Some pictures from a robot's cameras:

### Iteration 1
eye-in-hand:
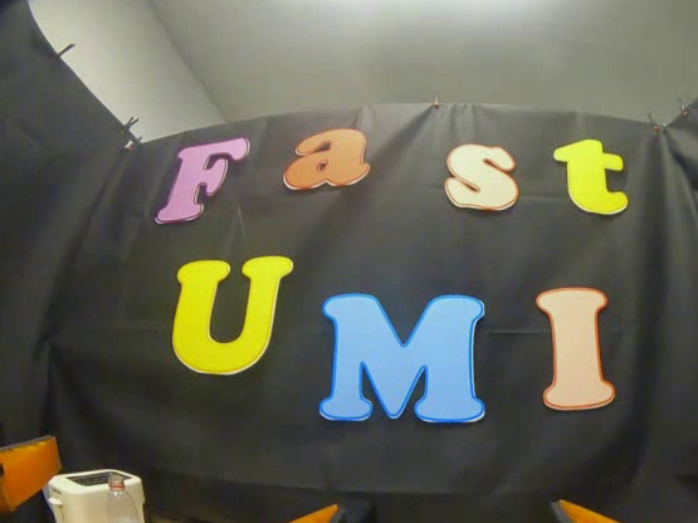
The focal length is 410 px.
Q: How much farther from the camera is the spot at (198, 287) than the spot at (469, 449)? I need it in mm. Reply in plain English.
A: The depth gap between the spot at (469, 449) and the farther spot at (198, 287) is 322 mm.
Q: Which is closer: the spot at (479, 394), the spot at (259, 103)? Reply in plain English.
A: In the depth comparison of the spot at (479, 394) and the spot at (259, 103), the closer one is the spot at (479, 394).
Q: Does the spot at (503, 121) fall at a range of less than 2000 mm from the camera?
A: Yes

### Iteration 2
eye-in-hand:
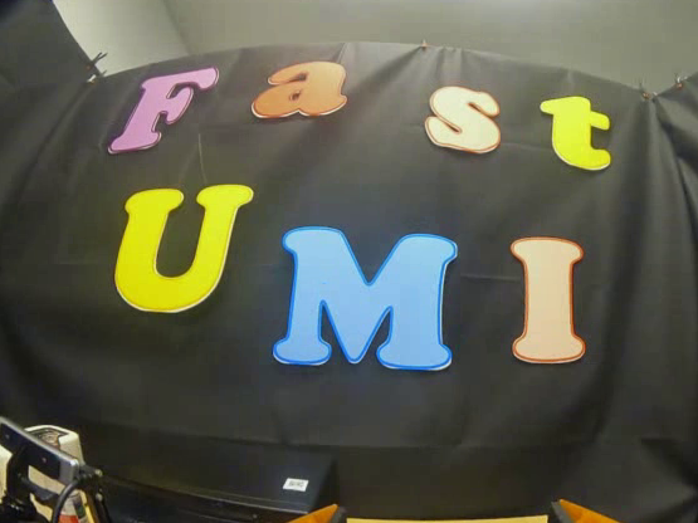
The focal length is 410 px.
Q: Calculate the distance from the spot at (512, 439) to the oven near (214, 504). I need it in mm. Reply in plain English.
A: The estimated distance from the oven near (214, 504) to the spot at (512, 439) is 553 mm.
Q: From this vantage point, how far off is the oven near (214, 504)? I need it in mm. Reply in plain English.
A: The oven near (214, 504) is at a depth of 366 mm.
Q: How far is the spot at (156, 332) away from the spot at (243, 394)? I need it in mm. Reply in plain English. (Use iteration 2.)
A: The actual distance between the spot at (156, 332) and the spot at (243, 394) is close to 247 mm.

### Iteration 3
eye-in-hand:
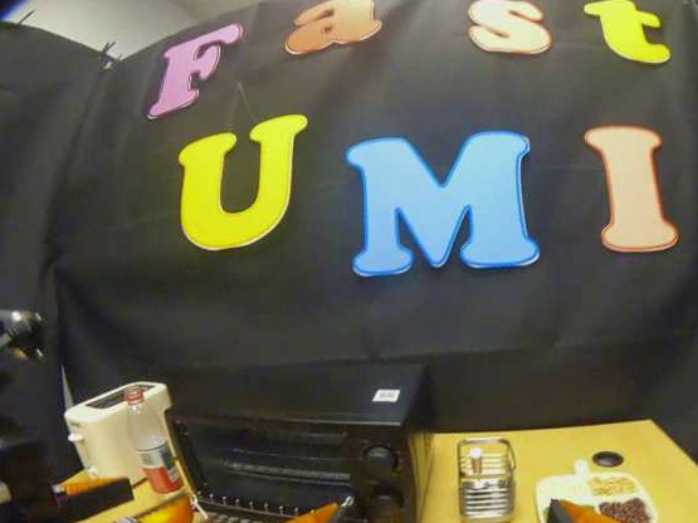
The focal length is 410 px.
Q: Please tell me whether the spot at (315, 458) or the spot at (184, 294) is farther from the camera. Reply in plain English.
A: Between the spot at (315, 458) and the spot at (184, 294), the greater distance from the camera belongs to the spot at (184, 294).
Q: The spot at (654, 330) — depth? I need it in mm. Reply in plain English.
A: The z-distance from the camera to the spot at (654, 330) is 576 mm.
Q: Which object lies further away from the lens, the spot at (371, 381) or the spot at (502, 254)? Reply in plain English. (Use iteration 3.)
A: Of the spot at (371, 381) and the spot at (502, 254), the one sitting further away is the spot at (502, 254).
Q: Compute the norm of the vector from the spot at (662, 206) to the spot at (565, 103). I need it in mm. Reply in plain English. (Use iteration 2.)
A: In the real scene, the spot at (662, 206) and the spot at (565, 103) are separated by 409 mm, point to point.
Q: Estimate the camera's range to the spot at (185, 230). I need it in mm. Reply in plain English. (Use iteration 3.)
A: The estimated depth of the spot at (185, 230) from the camera is 885 mm.
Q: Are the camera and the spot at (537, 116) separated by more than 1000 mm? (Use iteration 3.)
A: No
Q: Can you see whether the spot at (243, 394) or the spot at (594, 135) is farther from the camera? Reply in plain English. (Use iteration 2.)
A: Looking at the spot at (243, 394) and the spot at (594, 135), the one further back is the spot at (594, 135).
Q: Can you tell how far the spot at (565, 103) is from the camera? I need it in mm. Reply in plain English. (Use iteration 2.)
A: From the lens, the spot at (565, 103) is about 913 mm away.
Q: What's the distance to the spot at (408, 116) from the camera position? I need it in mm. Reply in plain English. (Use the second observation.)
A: From the lens, the spot at (408, 116) is about 903 mm away.
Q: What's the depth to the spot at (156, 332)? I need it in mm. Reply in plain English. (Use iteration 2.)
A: The distance between the camera and the spot at (156, 332) comes out to 782 mm.
